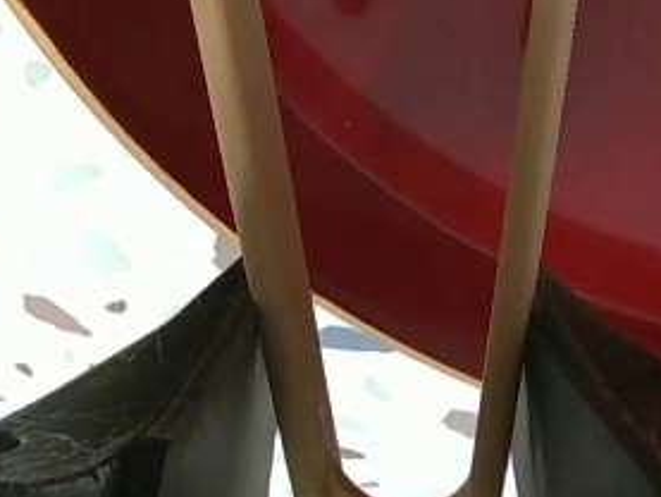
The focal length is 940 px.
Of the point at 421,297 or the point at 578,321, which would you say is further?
the point at 421,297

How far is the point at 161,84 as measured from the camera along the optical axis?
14.6cm

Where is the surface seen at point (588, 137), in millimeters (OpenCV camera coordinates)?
(45, -20, 162)

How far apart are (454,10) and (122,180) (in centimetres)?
9.0

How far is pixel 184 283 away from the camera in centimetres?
23.6

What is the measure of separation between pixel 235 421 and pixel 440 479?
218mm

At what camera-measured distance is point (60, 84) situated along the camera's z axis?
0.18 m

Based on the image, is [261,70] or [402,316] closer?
[261,70]

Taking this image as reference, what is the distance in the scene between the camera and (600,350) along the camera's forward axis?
0.10 m

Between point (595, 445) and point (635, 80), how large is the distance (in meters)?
0.08

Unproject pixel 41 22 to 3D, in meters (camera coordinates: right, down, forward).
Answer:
(-0.039, -0.031, 0.127)

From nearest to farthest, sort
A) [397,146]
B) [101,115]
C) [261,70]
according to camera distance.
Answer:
[261,70] < [101,115] < [397,146]

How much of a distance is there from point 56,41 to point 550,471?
0.280 feet

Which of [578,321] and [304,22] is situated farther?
[304,22]

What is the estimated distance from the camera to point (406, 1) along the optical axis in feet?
0.47

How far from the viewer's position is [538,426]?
0.364 ft

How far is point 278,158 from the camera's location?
0.391ft

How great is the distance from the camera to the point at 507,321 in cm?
11.9

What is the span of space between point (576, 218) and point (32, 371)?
0.608ft

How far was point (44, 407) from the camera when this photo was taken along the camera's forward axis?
88 mm

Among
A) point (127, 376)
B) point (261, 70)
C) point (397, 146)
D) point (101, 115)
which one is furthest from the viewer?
point (397, 146)

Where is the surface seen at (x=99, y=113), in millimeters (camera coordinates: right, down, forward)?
(-34, -20, 140)

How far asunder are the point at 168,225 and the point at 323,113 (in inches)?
2.46
